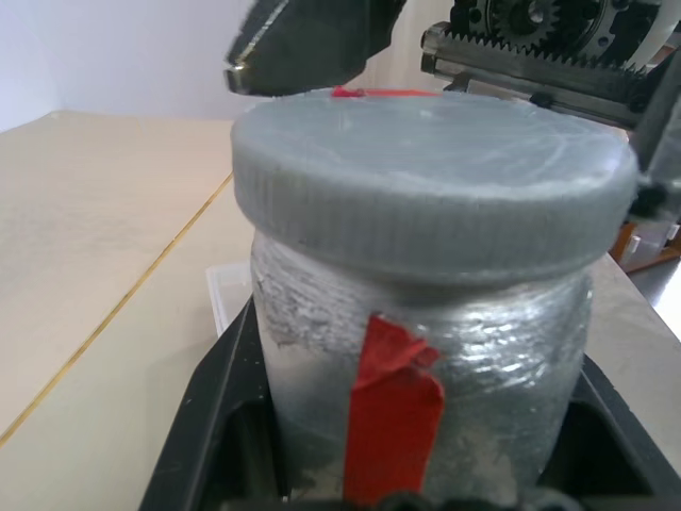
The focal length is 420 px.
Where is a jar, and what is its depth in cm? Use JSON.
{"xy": [452, 215], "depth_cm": 4.9}
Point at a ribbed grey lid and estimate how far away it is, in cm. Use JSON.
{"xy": [419, 218], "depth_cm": 5.0}
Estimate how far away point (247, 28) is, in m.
0.069
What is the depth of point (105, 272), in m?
0.304
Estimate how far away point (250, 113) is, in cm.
6.4
